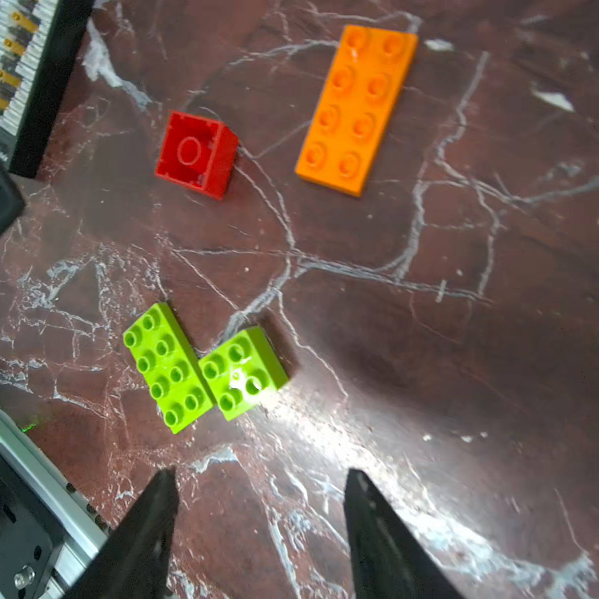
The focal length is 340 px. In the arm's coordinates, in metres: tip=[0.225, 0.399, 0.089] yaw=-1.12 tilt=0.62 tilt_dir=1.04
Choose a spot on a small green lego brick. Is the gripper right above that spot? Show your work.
Small green lego brick: pixel (243, 371)
Going straight down, the gripper lands at: (317, 409)
Error right in the picture ~ -0.031 m
Error up in the picture ~ 0.019 m
Picture right, in the arm's axes = (cos(yaw), sin(yaw)) = (cos(-1.12), sin(-1.12)) = (0.436, -0.900)
Picture up, in the arm's axes = (-sin(yaw), cos(yaw)) = (0.900, 0.436)
Move = error right * picture right + error up * picture up = -0.031 * (0.436, -0.900) + 0.019 * (0.900, 0.436) = (0.004, 0.036) m
Target = tip + move = (0.225, 0.399) + (0.004, 0.036) = (0.229, 0.435) m
Length of the move = sqrt(0.004**2 + 0.036**2) = 0.036 m
Lined up (within 0.02 m)? 0.036 >= 0.02, so no
